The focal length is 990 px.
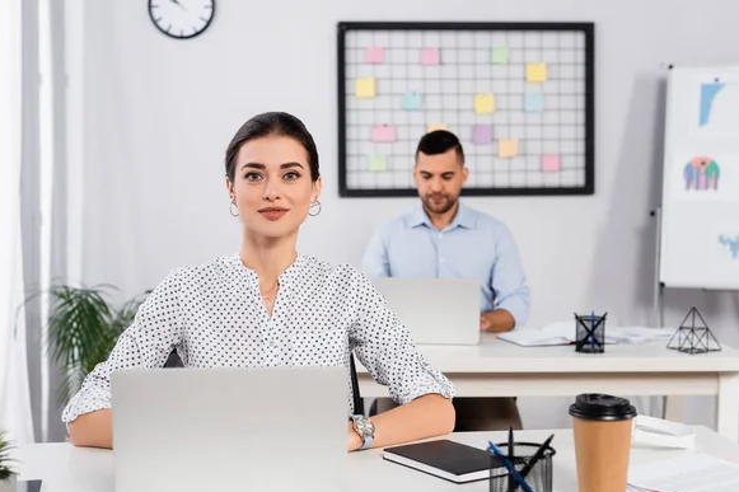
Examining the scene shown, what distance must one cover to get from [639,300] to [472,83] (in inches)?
46.4

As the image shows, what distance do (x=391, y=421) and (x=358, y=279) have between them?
296 millimetres

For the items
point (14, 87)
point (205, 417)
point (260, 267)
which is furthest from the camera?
point (14, 87)

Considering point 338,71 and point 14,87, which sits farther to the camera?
point 338,71

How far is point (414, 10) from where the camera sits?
412cm

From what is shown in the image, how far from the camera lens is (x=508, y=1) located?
4156mm

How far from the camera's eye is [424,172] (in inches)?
144

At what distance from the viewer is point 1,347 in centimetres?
324

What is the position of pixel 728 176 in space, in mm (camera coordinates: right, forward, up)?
(1433, 3955, 279)

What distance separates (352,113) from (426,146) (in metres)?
0.57

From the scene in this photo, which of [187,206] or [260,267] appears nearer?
[260,267]

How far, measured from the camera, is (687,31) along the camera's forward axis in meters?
4.22

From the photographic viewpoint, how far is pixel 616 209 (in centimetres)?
423

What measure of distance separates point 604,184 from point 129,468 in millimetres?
3274

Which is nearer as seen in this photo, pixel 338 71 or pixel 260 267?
pixel 260 267

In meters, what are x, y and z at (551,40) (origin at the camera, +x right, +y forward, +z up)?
(0.77, 4.17, 0.87)

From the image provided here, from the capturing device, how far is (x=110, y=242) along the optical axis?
4036 mm

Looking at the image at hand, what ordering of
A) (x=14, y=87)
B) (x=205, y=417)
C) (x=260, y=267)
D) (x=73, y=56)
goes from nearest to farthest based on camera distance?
(x=205, y=417) < (x=260, y=267) < (x=14, y=87) < (x=73, y=56)

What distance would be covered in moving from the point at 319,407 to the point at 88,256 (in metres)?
2.97

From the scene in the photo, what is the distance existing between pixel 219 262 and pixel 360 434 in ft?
1.36

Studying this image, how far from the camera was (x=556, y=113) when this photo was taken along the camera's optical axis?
165 inches

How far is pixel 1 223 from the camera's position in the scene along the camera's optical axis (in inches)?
127

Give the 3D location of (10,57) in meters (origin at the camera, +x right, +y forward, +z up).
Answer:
(-1.20, 3.31, 0.63)
